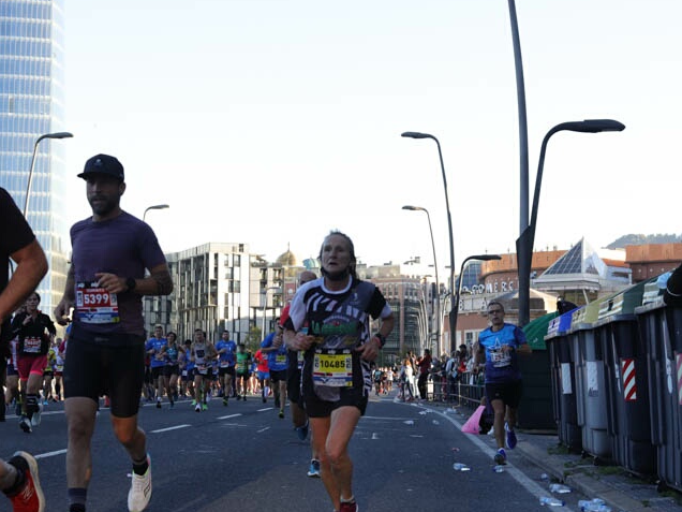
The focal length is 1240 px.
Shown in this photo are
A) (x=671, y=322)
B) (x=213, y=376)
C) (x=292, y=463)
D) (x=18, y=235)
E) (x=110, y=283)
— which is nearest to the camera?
(x=18, y=235)

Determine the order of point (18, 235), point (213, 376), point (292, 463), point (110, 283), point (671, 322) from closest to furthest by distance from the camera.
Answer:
point (18, 235) < point (110, 283) < point (671, 322) < point (292, 463) < point (213, 376)

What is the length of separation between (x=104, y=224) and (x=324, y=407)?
1659 millimetres

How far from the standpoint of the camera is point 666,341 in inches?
356

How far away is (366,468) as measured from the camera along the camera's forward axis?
1180 centimetres

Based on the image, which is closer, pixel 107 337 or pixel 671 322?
pixel 107 337

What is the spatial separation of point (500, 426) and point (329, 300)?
6522mm

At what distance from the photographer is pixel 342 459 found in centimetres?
694

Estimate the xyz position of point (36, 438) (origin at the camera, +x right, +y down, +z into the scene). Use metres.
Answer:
(-3.59, 2.15, 14.56)

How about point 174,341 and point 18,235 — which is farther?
point 174,341

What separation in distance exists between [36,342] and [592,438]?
869 cm

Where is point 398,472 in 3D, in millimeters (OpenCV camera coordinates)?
(531, 2005, 11424)

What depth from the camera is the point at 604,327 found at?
11.3 m

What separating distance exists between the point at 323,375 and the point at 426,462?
19.8 feet

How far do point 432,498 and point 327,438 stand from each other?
8.03 ft

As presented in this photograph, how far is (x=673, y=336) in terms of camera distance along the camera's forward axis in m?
8.72

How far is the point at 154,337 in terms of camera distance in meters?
32.1

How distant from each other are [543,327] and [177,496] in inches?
453

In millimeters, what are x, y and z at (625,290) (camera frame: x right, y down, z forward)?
(2465, 298, 10749)

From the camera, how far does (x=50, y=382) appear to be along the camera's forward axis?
1395 inches

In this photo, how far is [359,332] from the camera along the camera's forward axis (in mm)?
7222

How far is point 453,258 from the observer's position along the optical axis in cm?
4105

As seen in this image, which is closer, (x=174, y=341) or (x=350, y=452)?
(x=350, y=452)
